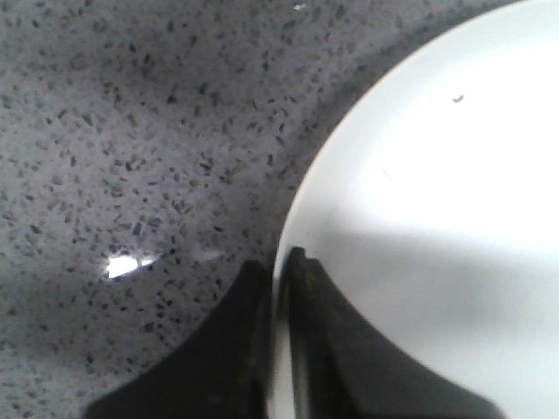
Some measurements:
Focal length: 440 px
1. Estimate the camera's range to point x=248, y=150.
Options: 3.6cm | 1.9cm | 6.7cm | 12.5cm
12.5cm
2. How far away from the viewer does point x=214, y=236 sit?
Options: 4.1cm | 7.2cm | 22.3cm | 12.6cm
12.6cm
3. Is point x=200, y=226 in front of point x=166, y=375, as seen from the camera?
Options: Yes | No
No
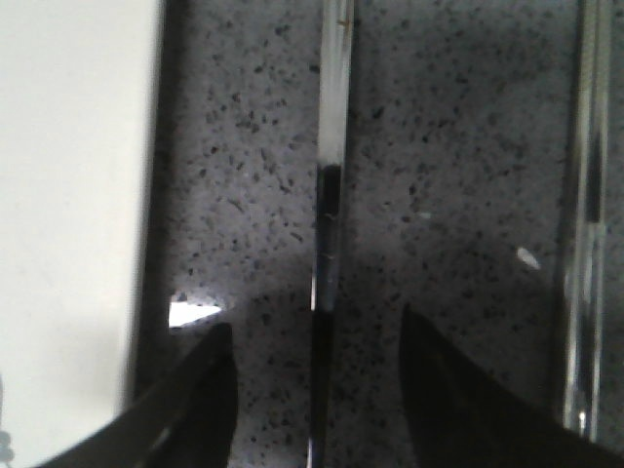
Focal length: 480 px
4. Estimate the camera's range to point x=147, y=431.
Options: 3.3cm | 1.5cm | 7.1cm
7.1cm
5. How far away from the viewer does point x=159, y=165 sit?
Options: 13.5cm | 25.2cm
13.5cm
